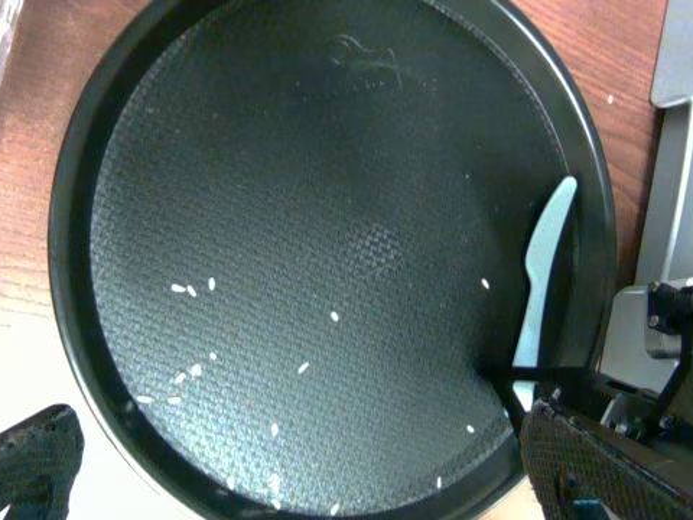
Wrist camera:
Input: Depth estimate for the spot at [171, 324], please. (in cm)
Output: I'd estimate 24 centimeters.
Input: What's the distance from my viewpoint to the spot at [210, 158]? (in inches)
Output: The camera is 10 inches from the spot at [210, 158].
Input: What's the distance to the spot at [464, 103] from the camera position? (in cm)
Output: Approximately 32 centimeters.
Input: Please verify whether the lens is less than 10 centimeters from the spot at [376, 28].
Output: No.
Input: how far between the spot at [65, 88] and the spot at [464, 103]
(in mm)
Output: I get 240 millimeters.
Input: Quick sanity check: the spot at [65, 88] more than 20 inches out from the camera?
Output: No.
